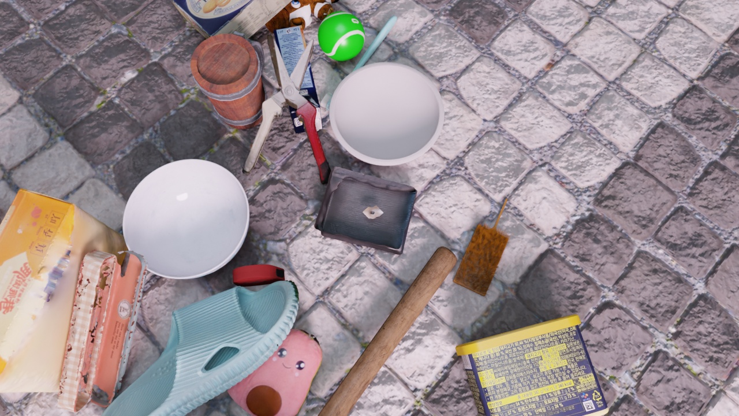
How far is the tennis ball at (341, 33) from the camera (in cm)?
73.3
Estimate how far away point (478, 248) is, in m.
0.657
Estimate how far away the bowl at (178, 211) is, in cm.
64.1
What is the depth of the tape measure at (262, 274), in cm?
63.4
